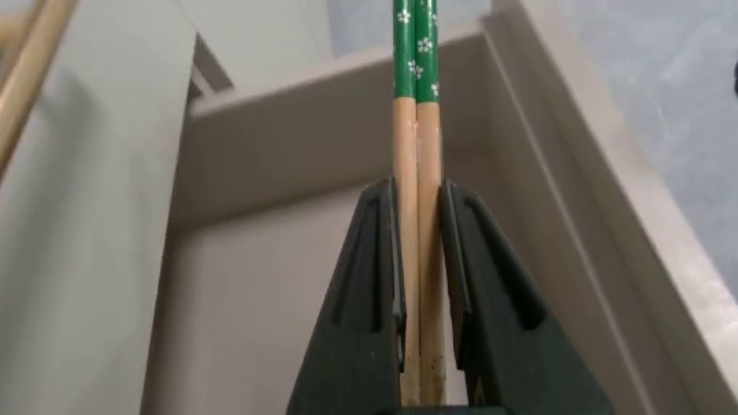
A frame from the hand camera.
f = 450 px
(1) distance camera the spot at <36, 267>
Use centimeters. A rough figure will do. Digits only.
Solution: 17
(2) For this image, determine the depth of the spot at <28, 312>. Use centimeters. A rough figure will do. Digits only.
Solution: 16
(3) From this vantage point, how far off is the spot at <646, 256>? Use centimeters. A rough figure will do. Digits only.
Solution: 18
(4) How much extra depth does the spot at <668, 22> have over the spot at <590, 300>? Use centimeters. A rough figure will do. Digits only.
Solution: 79
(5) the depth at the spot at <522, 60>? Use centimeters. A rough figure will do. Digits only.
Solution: 29
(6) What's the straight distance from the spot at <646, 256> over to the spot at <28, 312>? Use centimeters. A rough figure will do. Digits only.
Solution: 24
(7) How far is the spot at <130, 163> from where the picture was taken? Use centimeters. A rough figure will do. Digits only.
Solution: 24
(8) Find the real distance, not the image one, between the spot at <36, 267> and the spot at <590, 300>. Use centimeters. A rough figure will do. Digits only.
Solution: 24
